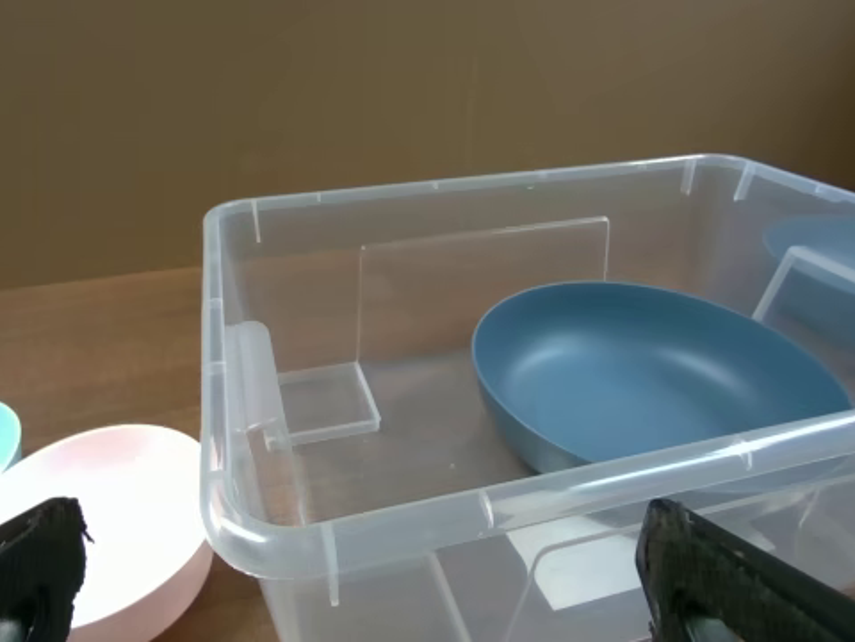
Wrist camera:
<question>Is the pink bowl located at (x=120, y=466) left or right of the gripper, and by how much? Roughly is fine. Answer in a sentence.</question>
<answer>Seen from the wrist camera, the pink bowl is offset from the fingertips by 132 mm left.</answer>
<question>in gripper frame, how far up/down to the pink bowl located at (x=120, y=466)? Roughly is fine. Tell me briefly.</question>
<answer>It's 134 mm down in the gripper's frame.</answer>
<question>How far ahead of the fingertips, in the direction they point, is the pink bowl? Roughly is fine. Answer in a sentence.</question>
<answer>Projected onto the approach axis, the distance from the fingertips to the pink bowl comes to 174 mm.</answer>
